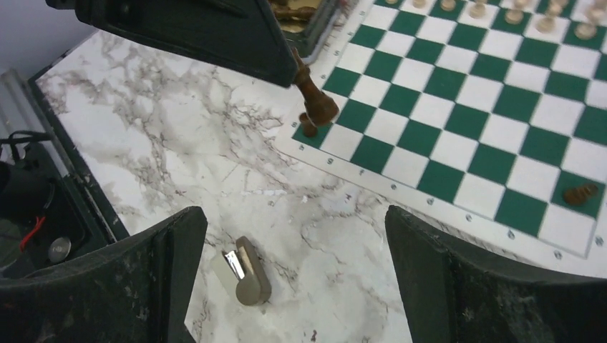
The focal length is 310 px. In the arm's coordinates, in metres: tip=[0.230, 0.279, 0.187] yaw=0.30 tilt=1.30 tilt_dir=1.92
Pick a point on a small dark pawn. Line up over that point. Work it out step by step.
Small dark pawn: pixel (576, 196)
Where the gripper would land: (336, 264)
Offset right in the picture ≈ 0.214 m
Offset up in the picture ≈ 0.047 m
Picture right, in the arm's axes = (cos(yaw), sin(yaw)) = (cos(0.30), sin(0.30)) = (0.955, 0.296)
Picture up, in the arm's axes = (-sin(yaw), cos(yaw)) = (-0.296, 0.955)
Move = offset right · picture right + offset up · picture up = 0.214 · (0.955, 0.296) + 0.047 · (-0.296, 0.955) = (0.190, 0.108) m
Goal = tip + move = (0.230, 0.279) + (0.190, 0.108) = (0.420, 0.387) m
Distance to move = √(0.190² + 0.108²) = 0.219 m
Already lined up (within 0.02 m)? 0.219 ≥ 0.02, so no
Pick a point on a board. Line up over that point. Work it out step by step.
Board: pixel (467, 132)
Where the gripper would land: (336, 264)
Offset right in the picture ≈ 0.144 m
Offset up in the picture ≈ 0.127 m
Picture right, in the arm's axes = (cos(yaw), sin(yaw)) = (cos(0.30), sin(0.30)) = (0.955, 0.296)
Picture up, in the arm's axes = (-sin(yaw), cos(yaw)) = (-0.296, 0.955)
Move = offset right · picture right + offset up · picture up = 0.144 · (0.955, 0.296) + 0.127 · (-0.296, 0.955) = (0.100, 0.164) m
Goal = tip + move = (0.230, 0.279) + (0.100, 0.164) = (0.330, 0.443) m
Distance to move = √(0.100² + 0.164²) = 0.192 m
Already lined up (within 0.02 m)? 0.192 ≥ 0.02, so no
